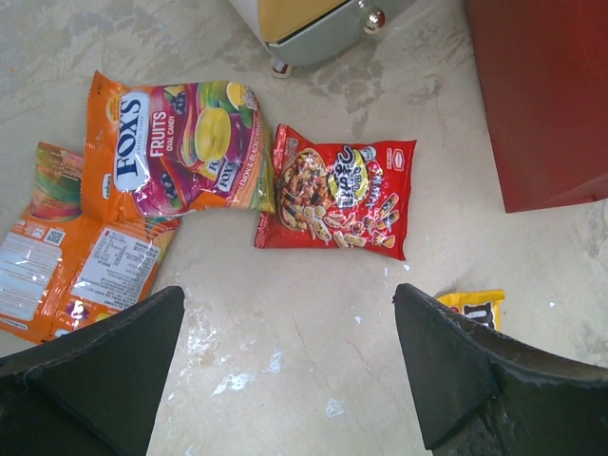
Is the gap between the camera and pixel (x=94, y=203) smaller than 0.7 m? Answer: Yes
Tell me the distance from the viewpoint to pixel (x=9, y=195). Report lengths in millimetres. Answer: 331 mm
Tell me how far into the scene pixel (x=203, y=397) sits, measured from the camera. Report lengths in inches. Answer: 13.0 in
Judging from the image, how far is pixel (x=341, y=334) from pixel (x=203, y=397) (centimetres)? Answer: 13.8 cm
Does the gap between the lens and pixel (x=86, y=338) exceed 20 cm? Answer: No
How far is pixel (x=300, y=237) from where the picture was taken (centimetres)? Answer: 34.0 cm
